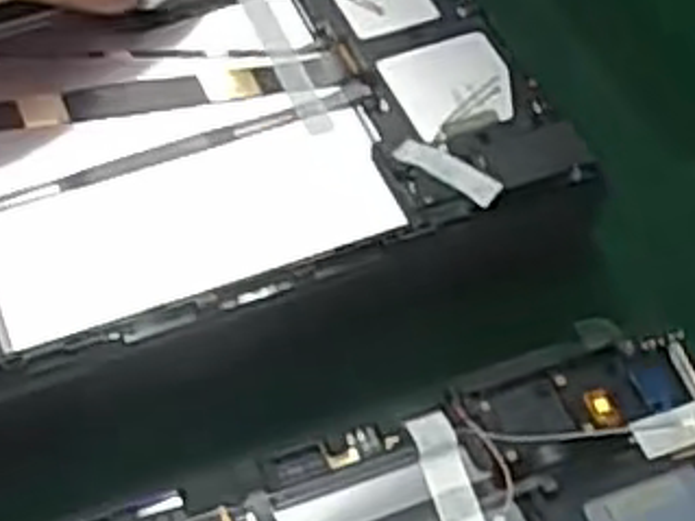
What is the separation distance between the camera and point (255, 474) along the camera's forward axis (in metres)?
0.291

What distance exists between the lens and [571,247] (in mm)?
403

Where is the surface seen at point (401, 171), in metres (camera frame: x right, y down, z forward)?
(0.017, -0.028, 0.392)

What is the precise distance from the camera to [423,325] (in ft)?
1.298

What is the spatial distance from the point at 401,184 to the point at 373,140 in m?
0.021

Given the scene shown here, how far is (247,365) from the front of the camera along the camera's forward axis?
1.227 ft

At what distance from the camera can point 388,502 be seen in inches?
11.51

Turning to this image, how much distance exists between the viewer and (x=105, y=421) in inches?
14.22

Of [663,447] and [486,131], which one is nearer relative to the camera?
[663,447]

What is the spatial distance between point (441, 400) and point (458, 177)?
100mm

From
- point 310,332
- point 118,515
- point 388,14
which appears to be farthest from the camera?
point 388,14

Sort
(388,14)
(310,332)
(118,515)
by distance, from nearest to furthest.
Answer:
(118,515)
(310,332)
(388,14)

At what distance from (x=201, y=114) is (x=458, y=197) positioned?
9.0 centimetres

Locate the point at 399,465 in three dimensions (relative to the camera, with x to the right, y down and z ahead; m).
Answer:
(0.012, 0.049, 0.297)

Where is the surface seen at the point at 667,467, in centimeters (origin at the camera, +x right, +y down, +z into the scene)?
(7.7, 5.0, 30.5)

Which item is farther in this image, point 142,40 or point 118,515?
point 142,40

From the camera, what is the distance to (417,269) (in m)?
0.386

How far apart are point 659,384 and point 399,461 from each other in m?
0.070

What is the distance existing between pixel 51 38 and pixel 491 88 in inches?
5.80

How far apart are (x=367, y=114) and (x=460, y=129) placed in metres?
0.031

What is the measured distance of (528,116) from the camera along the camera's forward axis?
15.90 inches

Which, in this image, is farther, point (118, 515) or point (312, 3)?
point (312, 3)

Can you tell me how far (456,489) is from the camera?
297mm
